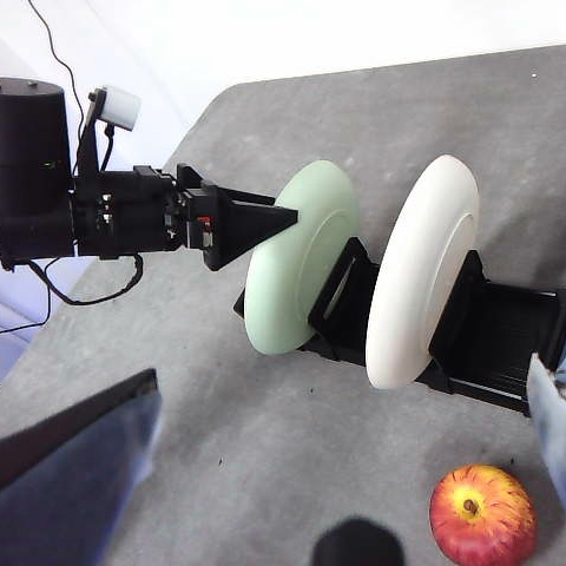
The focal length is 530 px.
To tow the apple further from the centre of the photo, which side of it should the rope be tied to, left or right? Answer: right
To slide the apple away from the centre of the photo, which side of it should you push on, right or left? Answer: left
